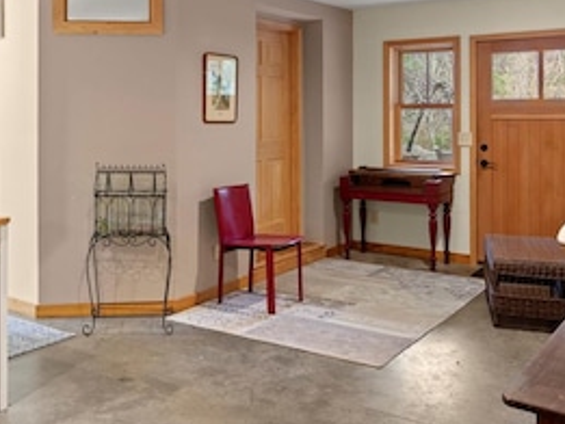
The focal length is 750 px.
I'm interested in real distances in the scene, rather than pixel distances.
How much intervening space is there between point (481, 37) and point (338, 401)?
415 centimetres

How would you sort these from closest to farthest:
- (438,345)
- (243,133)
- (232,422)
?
1. (232,422)
2. (438,345)
3. (243,133)

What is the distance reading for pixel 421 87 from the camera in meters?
7.25

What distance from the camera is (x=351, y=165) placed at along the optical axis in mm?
7514

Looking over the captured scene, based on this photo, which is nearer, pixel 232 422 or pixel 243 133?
pixel 232 422

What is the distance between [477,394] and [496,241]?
2.06 meters

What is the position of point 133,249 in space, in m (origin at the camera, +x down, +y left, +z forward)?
(0.26, 1.04, 5.11)

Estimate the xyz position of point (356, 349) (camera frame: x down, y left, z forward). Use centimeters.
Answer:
(81, -42, 451)

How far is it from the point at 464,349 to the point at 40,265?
275cm

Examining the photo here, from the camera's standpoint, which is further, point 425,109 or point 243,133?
point 425,109

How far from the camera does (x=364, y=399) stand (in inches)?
148

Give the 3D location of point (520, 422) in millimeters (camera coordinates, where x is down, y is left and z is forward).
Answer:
(947, -1054, 3546)

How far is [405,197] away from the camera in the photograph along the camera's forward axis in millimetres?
6760

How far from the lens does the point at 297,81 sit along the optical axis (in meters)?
6.93

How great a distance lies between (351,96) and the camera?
745 centimetres

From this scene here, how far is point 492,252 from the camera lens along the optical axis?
540 centimetres

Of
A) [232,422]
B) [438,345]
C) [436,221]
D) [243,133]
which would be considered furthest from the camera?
[436,221]

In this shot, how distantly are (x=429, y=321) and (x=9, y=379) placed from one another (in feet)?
9.04

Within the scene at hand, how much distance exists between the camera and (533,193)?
672cm

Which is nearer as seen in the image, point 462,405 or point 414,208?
point 462,405

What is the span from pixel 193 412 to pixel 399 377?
1179 millimetres

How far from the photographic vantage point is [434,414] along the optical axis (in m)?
3.61

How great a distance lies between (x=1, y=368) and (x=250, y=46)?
3.35 m
